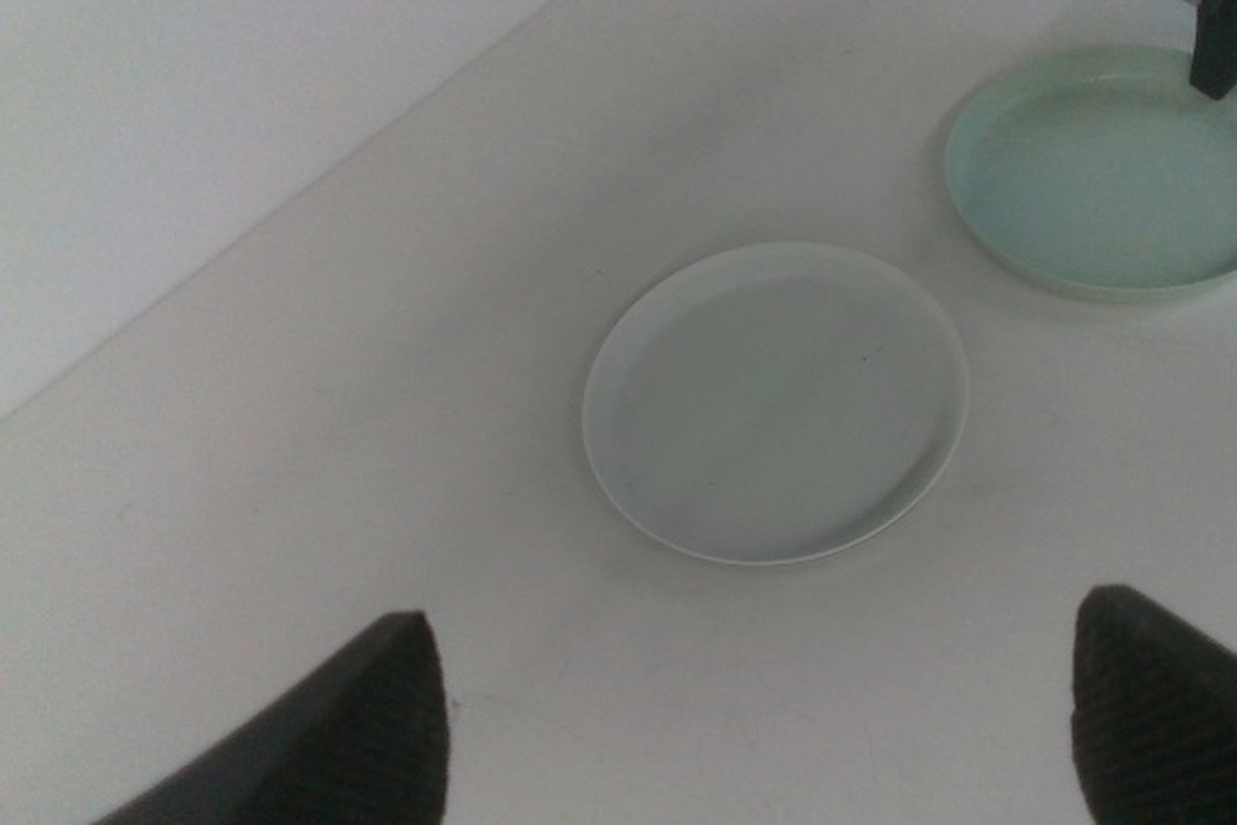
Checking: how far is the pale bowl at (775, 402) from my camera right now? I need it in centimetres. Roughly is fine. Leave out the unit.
53

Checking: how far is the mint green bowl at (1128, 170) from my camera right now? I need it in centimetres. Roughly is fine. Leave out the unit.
59

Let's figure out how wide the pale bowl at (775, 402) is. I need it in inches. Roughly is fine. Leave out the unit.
8

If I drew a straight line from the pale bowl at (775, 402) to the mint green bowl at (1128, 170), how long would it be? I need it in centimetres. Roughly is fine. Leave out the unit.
25

